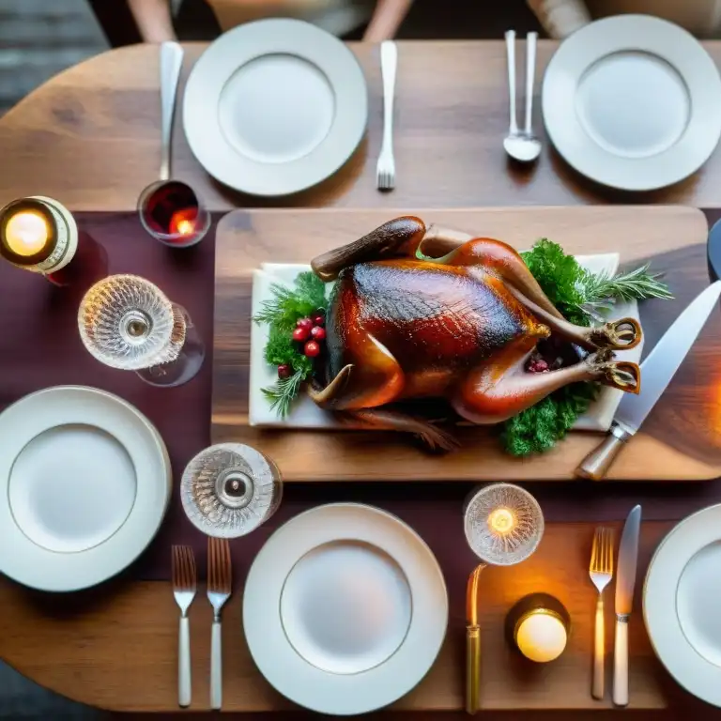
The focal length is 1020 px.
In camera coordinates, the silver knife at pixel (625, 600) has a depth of 1163mm.
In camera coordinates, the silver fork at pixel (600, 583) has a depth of 1174mm.
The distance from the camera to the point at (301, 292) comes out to 1172mm.
